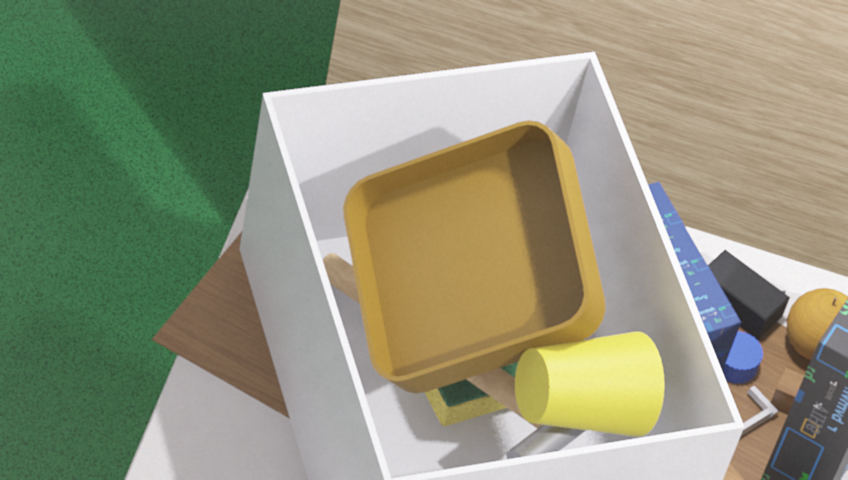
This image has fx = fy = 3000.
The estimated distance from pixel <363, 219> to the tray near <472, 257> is 0.11 metres.
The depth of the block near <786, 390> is 2.68 metres.
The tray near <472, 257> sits 2.55 metres from the camera.
